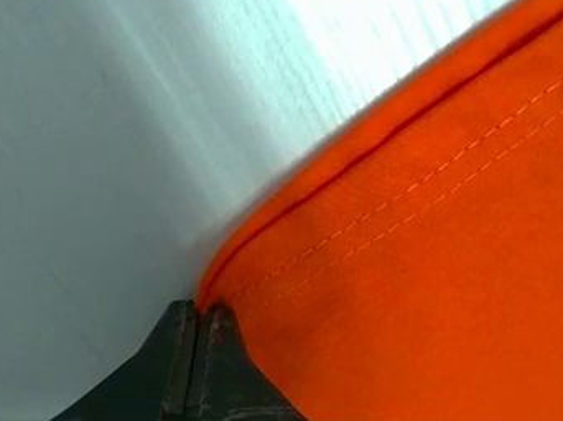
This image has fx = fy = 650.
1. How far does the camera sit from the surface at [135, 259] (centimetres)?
Around 14.0 cm.
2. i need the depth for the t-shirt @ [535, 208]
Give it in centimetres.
I'd estimate 14.8 cm.
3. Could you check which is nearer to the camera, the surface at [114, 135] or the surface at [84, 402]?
Should be the surface at [84, 402].
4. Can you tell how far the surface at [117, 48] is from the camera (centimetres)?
Approximately 12.2 cm.
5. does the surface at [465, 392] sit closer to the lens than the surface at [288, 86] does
No.
